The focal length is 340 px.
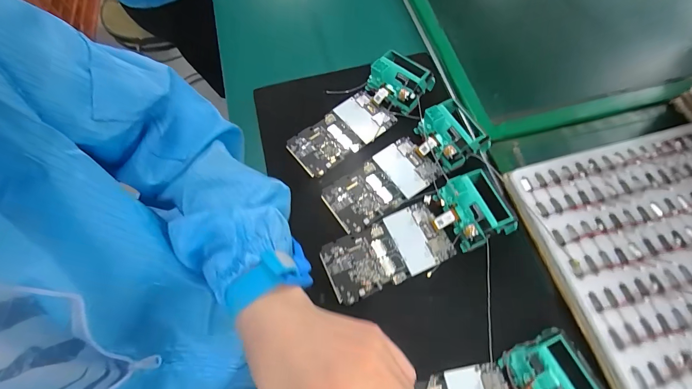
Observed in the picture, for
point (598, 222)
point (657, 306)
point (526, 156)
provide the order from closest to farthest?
point (657, 306), point (598, 222), point (526, 156)

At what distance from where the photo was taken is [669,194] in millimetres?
337

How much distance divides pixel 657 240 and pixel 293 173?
375mm

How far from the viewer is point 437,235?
36.2 centimetres

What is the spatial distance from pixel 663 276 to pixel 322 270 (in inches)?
12.38

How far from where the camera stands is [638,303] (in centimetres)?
29.7

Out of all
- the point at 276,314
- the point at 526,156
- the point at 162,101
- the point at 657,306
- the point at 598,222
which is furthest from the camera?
the point at 526,156

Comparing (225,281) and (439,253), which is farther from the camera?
(439,253)

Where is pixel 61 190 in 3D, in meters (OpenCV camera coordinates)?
(-0.153, -0.002, 0.183)

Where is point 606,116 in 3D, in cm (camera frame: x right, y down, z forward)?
(31.7, -9.4, 41.3)

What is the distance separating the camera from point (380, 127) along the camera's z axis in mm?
423

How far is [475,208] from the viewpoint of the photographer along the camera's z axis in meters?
0.34

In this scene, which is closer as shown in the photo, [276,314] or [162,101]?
[276,314]

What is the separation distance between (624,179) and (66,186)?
465mm

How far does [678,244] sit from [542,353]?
17.4 cm

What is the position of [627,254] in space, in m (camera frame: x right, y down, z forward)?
(0.263, 0.056, 0.316)

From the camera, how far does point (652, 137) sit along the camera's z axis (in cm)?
36.3

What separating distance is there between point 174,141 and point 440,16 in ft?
2.04

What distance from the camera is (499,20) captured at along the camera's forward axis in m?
0.71

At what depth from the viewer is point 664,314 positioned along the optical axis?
0.29 metres

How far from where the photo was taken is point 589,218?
332 mm

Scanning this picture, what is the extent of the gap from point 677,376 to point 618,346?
0.04 metres

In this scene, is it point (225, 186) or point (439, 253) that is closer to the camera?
point (225, 186)
